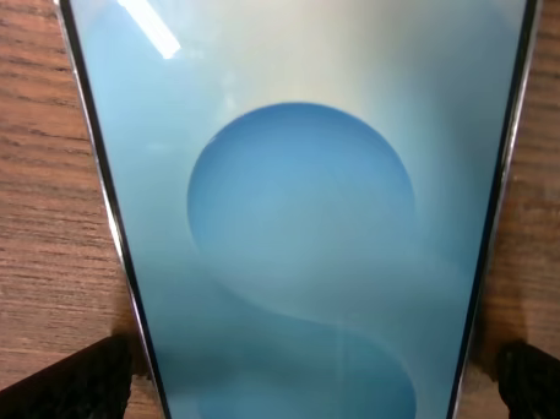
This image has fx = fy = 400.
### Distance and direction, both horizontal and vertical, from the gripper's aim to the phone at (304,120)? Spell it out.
Left by two millimetres, then up by fifty-eight millimetres.

